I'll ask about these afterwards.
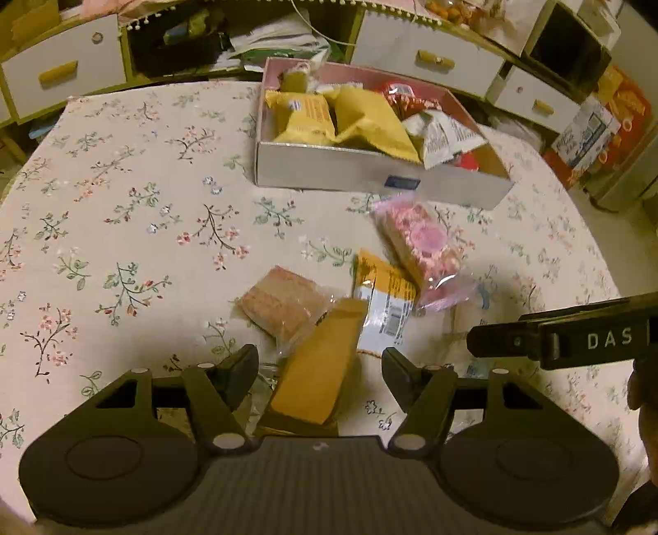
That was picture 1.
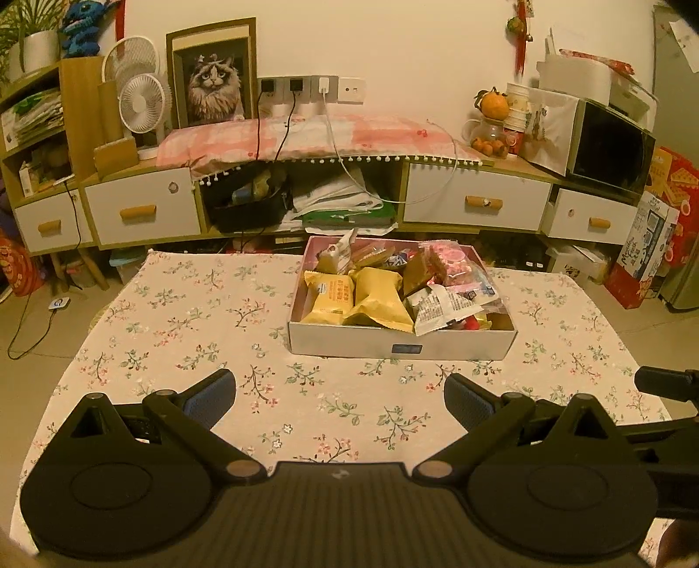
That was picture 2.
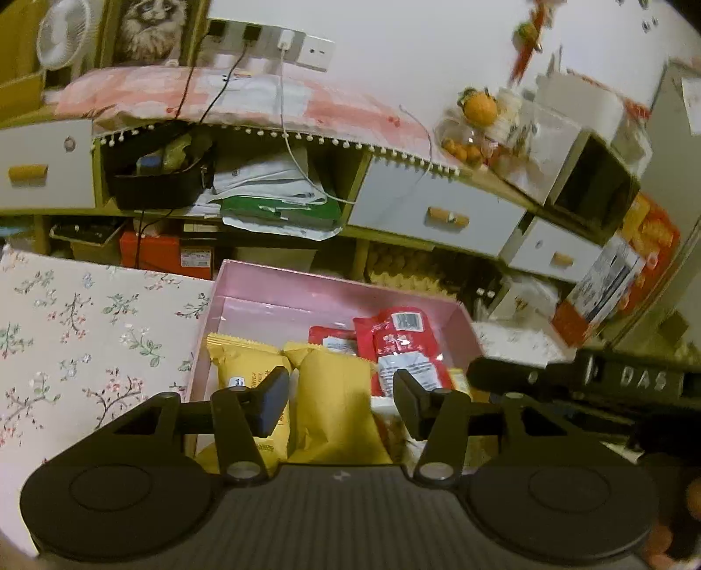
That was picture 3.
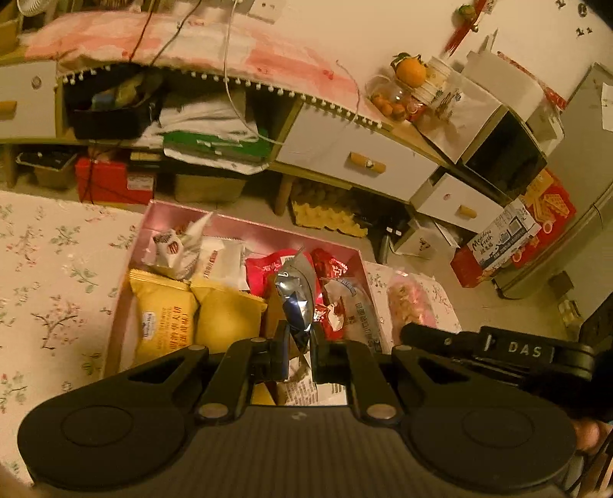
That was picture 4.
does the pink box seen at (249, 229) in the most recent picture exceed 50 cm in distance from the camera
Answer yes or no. no
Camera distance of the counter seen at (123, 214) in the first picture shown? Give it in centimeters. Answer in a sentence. It's roughly 21 cm from the lens.
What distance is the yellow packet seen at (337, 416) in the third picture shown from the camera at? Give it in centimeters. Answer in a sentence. I'd estimate 18 cm.
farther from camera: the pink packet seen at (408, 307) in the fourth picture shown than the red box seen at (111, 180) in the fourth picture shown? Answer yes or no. no
